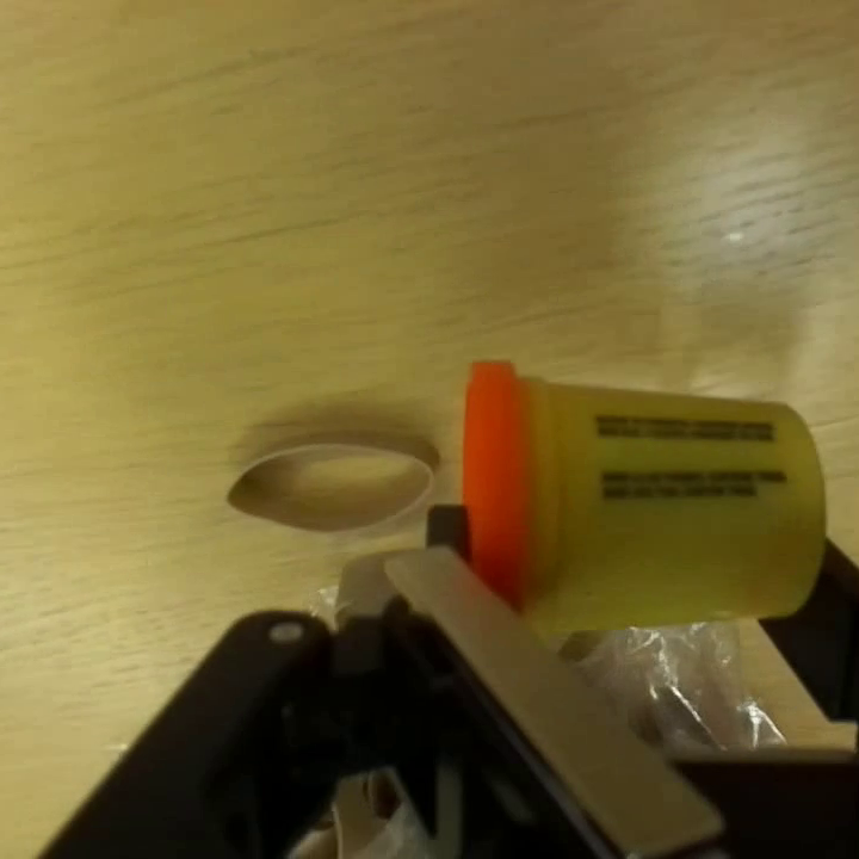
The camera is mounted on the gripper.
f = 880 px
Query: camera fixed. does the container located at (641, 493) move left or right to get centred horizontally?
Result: Left.
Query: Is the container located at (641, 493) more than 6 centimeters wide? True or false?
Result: False.
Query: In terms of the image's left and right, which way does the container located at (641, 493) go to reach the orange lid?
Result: Left.
